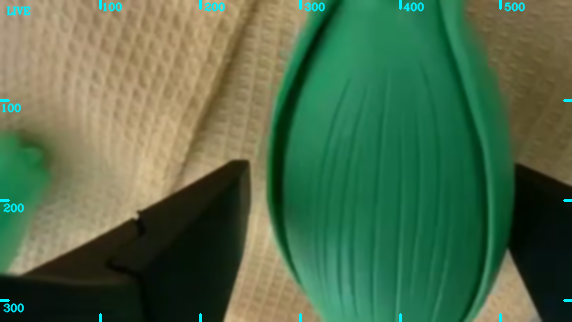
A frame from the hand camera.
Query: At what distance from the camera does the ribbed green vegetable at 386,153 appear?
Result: Estimated at 0.081 metres.
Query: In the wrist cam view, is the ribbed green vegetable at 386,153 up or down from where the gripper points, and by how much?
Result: 0.019 metres up in the tool frame.
